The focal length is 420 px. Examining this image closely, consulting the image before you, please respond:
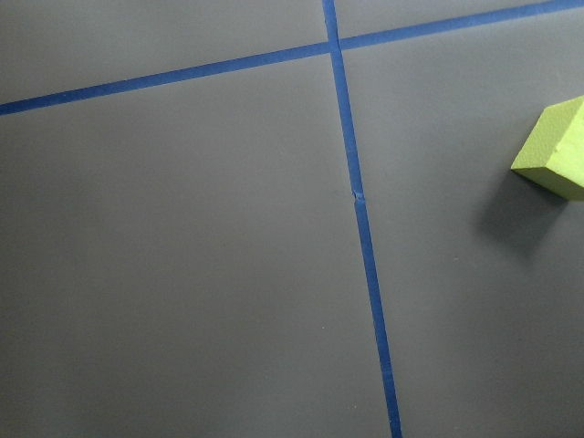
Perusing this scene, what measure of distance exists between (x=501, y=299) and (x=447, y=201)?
0.334ft

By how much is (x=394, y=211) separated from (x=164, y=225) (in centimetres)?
20.8

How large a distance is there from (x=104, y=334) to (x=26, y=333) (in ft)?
0.25

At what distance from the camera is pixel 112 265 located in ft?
1.29

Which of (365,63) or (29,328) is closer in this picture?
(365,63)

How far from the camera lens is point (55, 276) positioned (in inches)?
15.62

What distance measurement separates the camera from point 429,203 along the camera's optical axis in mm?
376

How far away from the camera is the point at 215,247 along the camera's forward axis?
0.39 m

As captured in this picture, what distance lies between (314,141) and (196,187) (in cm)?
11.4

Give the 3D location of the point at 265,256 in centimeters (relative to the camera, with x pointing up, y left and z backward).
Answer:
(-3.2, 2.4, -38.7)

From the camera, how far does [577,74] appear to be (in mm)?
362

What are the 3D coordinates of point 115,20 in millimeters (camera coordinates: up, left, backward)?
(178, 156, -374)

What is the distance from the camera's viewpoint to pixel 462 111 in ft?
1.21

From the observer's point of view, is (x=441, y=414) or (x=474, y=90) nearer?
(x=474, y=90)

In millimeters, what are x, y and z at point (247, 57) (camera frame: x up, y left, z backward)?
(144, 39, -372)

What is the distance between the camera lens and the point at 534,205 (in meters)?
0.37

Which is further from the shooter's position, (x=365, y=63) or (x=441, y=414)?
(x=441, y=414)

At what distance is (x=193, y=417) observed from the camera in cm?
40.3

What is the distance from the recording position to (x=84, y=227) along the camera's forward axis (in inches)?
15.41

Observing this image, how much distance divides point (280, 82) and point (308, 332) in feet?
0.74

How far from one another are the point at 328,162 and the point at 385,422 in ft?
0.81
